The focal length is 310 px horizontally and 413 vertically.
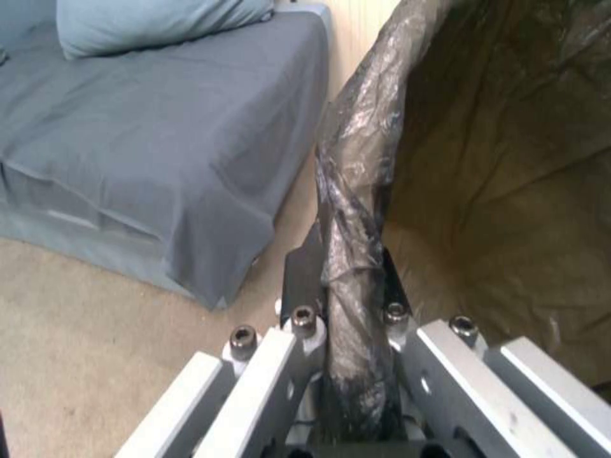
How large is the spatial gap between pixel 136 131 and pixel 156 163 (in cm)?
13.4

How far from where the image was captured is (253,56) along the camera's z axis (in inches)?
31.82

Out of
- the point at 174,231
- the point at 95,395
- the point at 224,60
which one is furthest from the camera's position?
the point at 224,60

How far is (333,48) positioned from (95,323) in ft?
3.323

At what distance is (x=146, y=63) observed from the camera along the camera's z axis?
878 mm

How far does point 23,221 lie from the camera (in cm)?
88.9

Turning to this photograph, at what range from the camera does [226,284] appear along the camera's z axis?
2.011 feet

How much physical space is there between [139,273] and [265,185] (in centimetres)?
40.7

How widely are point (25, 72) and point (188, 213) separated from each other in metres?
0.891

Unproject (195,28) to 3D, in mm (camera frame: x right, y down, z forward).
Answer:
(-329, -467, 942)

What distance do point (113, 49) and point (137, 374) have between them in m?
0.765

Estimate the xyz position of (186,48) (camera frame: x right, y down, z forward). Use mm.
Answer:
(-351, -415, 928)

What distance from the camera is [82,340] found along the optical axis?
2.446ft

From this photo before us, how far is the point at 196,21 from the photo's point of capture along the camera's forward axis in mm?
934

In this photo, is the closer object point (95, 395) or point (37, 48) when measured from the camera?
point (95, 395)

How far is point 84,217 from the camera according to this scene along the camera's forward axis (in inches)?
25.59

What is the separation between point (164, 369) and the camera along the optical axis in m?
0.679

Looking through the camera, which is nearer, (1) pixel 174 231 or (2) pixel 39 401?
(1) pixel 174 231

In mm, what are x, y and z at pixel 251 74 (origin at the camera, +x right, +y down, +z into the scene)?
(-124, -282, 738)

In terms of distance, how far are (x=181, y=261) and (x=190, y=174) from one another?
0.112 m

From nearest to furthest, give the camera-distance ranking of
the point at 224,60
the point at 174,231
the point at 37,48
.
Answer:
1. the point at 174,231
2. the point at 224,60
3. the point at 37,48

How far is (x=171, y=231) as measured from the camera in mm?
520

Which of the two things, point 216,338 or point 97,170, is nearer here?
point 97,170
